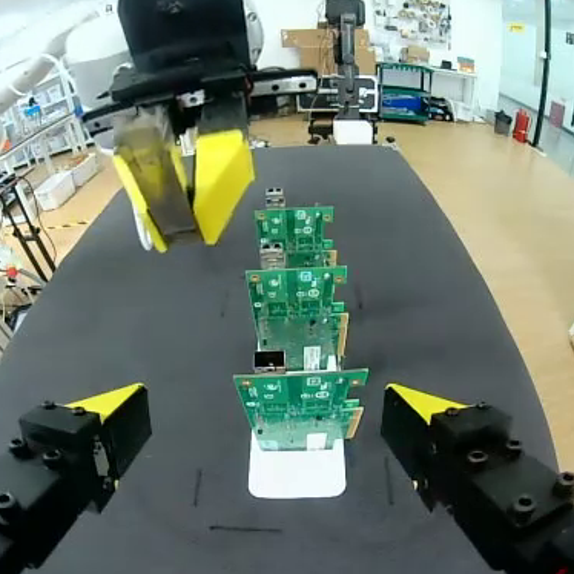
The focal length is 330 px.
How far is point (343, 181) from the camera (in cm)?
60.9
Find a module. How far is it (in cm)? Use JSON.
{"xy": [300, 410], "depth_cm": 17.6}
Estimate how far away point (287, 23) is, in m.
2.786
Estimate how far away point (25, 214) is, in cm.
125.3
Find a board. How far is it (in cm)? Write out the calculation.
Location: (292, 232)
Endpoints: (259, 238), (325, 236)
Apparent size = sqrt((325 - 259)^2 + (238 - 236)^2) = 66 px
Real size: about 5.7 cm
Distance = focal length * real size / apparent size = 330 * 5.7 / 66 = 28.5 cm
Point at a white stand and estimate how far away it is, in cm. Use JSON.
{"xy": [283, 475], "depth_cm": 23.0}
